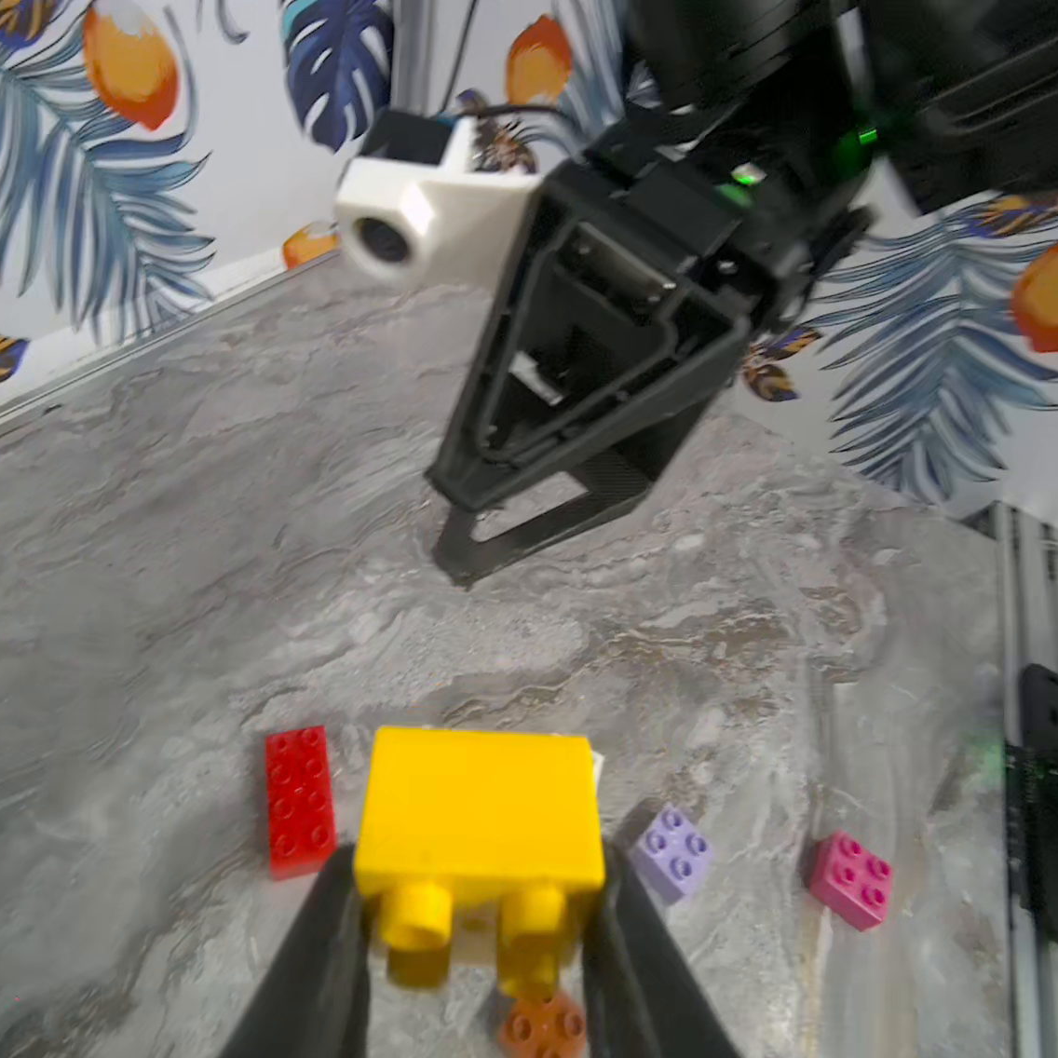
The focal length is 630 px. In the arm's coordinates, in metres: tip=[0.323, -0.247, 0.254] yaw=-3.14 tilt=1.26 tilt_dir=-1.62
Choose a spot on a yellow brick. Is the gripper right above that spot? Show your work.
Yellow brick: pixel (478, 822)
Where the gripper would land: (483, 883)
Gap right in the picture ≈ -0.003 m
Gap up in the picture ≈ 0.002 m
Picture right, in the arm's axes = (cos(yaw), sin(yaw)) = (cos(-3.14), sin(-3.14)) = (-1.000, -0.002)
Picture up, in the arm's axes = (-sin(yaw), cos(yaw)) = (0.002, -1.000)
Move = gap right × picture right + gap up × picture up = -0.003 × (-1.000, -0.002) + 0.002 × (0.002, -1.000) = (0.003, -0.002) m
Target = tip + move = (0.323, -0.247) + (0.003, -0.002) = (0.326, -0.249) m
Distance to move = √(0.003² + (-0.002)²) = 0.004 m
Lined up (within 0.02 m)? 0.004 < 0.02, so yes
